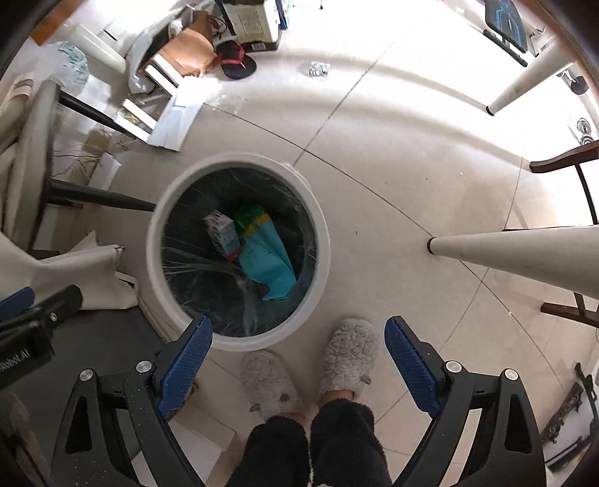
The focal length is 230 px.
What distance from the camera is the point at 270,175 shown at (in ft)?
0.878

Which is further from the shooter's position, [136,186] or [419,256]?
[136,186]

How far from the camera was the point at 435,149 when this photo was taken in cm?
47.8

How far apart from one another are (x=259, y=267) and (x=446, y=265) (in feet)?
1.453

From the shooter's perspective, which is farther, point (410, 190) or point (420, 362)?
point (410, 190)

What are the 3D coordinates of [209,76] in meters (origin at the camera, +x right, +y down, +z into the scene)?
(-0.281, -0.567, 0.529)

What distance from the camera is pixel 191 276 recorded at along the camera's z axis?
0.343m

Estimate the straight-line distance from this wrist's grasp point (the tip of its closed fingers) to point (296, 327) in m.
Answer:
0.143

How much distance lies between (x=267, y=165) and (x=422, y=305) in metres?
0.476

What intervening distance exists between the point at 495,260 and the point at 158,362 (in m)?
0.404

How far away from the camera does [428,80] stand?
46.8 centimetres

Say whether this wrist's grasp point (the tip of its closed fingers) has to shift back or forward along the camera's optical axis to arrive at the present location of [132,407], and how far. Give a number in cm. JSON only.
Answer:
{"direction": "back", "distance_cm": 8.3}

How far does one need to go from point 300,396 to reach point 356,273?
356mm

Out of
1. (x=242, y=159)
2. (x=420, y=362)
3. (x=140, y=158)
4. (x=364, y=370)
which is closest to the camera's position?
(x=420, y=362)

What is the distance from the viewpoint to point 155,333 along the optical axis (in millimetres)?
541

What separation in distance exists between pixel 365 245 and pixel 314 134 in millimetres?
296

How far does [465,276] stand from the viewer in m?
0.480

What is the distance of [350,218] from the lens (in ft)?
1.660

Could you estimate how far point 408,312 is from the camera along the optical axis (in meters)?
0.498

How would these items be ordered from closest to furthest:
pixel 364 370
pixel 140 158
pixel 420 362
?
1. pixel 420 362
2. pixel 364 370
3. pixel 140 158

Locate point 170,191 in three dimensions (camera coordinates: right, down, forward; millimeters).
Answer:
(-172, -85, 268)

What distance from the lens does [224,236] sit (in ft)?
1.200

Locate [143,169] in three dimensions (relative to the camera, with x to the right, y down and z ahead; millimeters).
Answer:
(-474, -262, 555)

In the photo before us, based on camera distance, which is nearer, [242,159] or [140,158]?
[242,159]

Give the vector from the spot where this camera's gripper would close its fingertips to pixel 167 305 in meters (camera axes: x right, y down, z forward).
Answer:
(-0.178, 0.033, 0.142)

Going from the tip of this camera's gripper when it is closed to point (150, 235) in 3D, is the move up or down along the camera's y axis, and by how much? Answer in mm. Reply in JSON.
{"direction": "up", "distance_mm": 63}

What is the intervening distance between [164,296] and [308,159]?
1.388 feet
